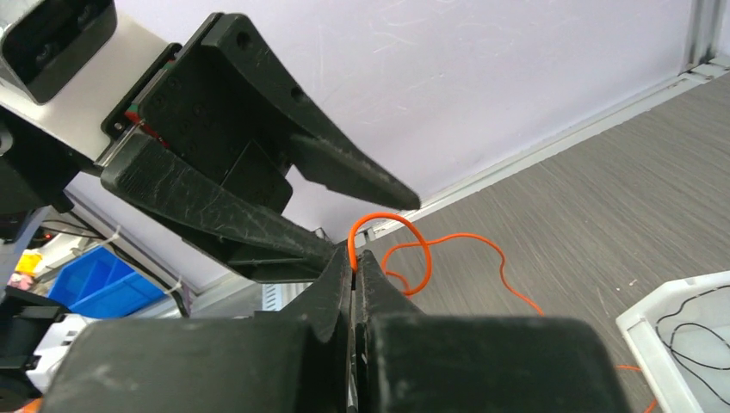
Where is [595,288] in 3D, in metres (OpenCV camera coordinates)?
(0.270, 0.089, 0.424)

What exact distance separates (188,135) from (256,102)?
3.3cm

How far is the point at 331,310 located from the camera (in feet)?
0.273

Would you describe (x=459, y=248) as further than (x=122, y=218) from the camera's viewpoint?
No

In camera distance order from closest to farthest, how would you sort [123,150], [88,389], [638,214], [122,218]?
[88,389] < [123,150] < [638,214] < [122,218]

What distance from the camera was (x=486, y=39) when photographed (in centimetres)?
56.0

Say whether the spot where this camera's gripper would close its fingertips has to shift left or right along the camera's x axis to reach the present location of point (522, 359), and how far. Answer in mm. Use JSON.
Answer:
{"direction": "right", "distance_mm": 17}

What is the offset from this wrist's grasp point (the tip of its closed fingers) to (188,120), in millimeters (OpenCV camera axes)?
(-68, -56, 5)

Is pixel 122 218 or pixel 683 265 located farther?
pixel 122 218

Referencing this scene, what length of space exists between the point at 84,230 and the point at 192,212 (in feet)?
1.923

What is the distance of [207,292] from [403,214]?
407 millimetres

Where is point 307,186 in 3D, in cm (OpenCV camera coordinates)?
(-9.3, -4.4, 65.9)

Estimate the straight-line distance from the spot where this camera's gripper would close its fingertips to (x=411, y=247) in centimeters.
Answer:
44.9

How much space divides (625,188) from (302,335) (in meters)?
0.585

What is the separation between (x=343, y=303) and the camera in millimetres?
88

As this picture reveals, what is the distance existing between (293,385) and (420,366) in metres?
0.012

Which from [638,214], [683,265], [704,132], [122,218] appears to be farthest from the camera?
[122,218]

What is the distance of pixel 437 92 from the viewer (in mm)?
598

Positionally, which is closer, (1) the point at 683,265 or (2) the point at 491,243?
(1) the point at 683,265

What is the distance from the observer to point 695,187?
0.456 meters

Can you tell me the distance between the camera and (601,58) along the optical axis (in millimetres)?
615

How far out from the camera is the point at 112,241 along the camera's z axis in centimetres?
60.4

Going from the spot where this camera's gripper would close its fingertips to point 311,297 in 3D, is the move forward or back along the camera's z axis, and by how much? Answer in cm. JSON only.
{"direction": "back", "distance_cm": 5.7}

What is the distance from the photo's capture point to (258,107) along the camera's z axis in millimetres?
172

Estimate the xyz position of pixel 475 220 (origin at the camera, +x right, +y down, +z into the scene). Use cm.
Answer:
(17.6, 1.5, 56.9)

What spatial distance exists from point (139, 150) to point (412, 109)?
52.5 cm

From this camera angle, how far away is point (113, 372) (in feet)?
0.101
